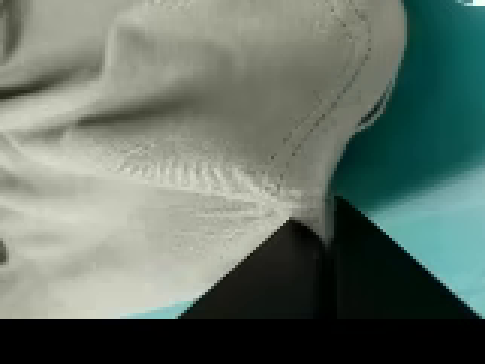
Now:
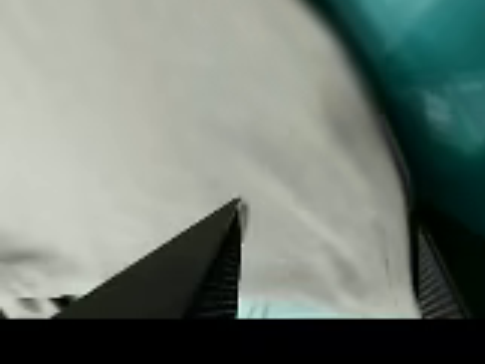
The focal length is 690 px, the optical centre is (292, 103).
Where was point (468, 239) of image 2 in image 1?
on the gripper
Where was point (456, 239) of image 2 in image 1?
on the gripper
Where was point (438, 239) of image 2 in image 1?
on the gripper
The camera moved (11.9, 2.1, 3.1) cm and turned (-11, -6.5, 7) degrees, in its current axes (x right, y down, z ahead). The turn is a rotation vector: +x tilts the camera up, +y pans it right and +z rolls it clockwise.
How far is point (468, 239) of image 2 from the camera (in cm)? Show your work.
Match in image 1: it moves with the camera, so can't triangulate
Depth: about 13.5 cm
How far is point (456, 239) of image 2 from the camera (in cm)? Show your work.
Match in image 1: it moves with the camera, so can't triangulate
Depth: about 13.6 cm
